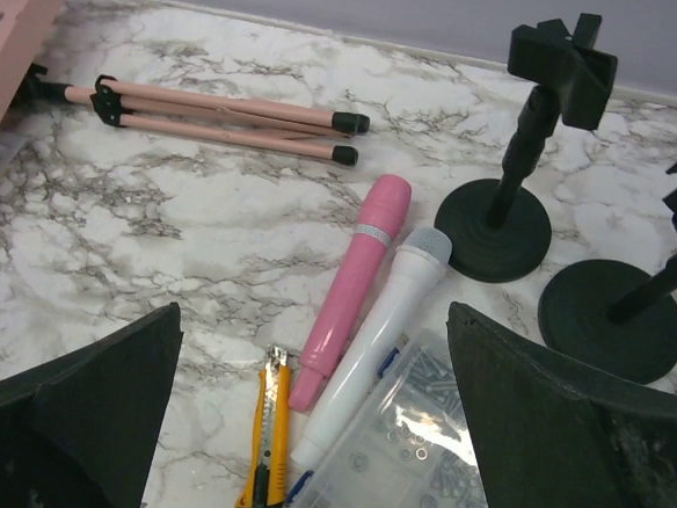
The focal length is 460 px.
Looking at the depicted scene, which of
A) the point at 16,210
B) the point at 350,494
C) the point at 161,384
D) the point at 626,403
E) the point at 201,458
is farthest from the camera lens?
the point at 16,210

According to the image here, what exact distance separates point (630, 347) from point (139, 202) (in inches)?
20.13

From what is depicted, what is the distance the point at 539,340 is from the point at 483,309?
0.054 meters

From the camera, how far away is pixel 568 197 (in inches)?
18.19

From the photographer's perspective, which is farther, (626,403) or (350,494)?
(350,494)

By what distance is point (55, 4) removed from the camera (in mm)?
576

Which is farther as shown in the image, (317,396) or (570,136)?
(570,136)

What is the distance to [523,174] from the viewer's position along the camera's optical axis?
13.73 inches

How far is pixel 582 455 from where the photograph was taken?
0.070 m

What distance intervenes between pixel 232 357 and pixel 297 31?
1.437ft

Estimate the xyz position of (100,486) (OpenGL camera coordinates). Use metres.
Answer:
(-0.051, -0.050, -0.095)

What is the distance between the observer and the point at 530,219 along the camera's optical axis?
0.436 metres

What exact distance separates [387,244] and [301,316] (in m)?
0.108

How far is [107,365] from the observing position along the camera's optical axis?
99 mm

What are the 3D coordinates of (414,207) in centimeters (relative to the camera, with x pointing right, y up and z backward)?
(7.9, 4.9, -47.6)

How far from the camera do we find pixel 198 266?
0.474m

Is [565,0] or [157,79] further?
[157,79]

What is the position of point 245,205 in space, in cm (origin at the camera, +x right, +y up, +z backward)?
(-10.3, 5.3, -50.0)

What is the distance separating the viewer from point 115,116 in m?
0.549

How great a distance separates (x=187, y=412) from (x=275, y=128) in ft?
1.028

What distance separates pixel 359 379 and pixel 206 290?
187 millimetres

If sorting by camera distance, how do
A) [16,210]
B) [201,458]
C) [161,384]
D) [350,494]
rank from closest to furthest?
[161,384]
[350,494]
[201,458]
[16,210]

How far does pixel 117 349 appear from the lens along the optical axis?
0.341ft
